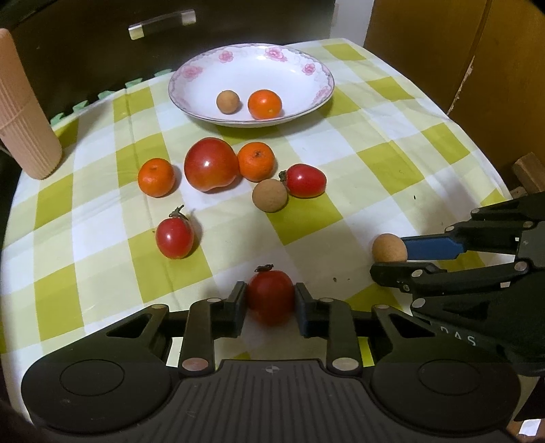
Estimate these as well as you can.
Does the point at (263, 196) lie beyond 7.5 cm of the camera? yes
Does the point at (338, 190) lie beyond 40 cm of the camera? no
Does the point at (236, 277) lie beyond 40 cm of the camera? no
Does the point at (263, 168) lie beyond 45 cm of the camera? no
Does the point at (442, 81) lie beyond 100 cm of the camera? no
Does the point at (83, 131) lie beyond 50 cm of the camera? no
